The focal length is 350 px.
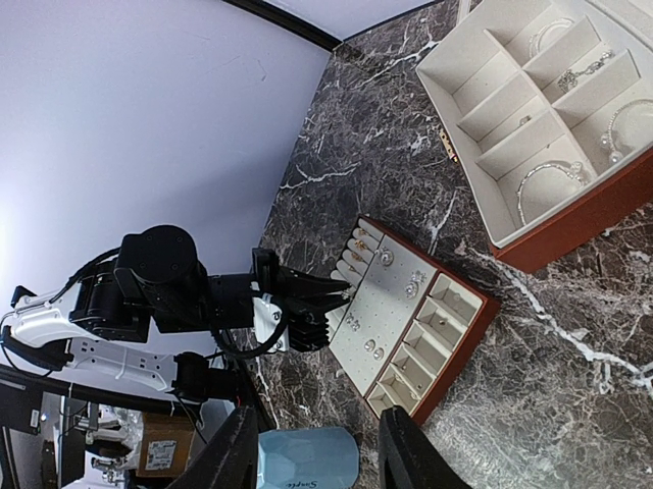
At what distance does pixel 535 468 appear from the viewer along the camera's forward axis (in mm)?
180

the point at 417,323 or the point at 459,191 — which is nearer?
the point at 417,323

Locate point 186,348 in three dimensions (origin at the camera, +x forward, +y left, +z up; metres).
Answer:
(0.781, 0.315, -0.250)

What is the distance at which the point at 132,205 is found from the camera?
665 millimetres

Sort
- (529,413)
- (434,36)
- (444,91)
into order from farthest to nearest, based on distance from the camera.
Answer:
(434,36) → (444,91) → (529,413)

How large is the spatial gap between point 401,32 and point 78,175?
674 mm

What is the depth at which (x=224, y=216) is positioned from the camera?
75.7 centimetres

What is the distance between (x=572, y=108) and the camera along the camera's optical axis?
0.200 meters

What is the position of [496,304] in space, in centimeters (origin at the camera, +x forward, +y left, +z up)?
(24.7, -14.1, -4.6)

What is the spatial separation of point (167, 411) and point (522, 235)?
3.044 ft

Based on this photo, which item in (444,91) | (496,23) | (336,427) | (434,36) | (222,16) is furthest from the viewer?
(222,16)

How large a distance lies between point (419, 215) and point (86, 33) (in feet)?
2.429

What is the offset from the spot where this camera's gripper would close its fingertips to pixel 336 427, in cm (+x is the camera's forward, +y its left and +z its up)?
(27.6, -2.2, -16.0)

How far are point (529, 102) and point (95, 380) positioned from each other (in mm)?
992

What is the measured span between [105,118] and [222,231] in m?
0.362

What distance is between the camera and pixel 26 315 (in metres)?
0.340

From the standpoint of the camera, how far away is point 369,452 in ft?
1.061

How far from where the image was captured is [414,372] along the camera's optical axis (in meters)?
0.296

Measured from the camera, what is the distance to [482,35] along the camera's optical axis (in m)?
0.281

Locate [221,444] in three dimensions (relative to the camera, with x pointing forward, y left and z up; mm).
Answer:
(71, 22, -47)

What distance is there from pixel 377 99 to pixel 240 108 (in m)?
0.347

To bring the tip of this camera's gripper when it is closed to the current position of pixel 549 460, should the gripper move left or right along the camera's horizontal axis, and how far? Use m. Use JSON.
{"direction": "right", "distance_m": 0.162}

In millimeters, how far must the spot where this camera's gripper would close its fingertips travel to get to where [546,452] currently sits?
204

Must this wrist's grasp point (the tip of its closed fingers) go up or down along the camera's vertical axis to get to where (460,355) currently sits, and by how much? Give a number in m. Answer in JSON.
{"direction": "down", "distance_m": 0.035}

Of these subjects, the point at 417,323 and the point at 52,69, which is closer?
the point at 417,323

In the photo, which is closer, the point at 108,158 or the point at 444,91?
the point at 444,91

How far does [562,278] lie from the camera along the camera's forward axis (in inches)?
8.30
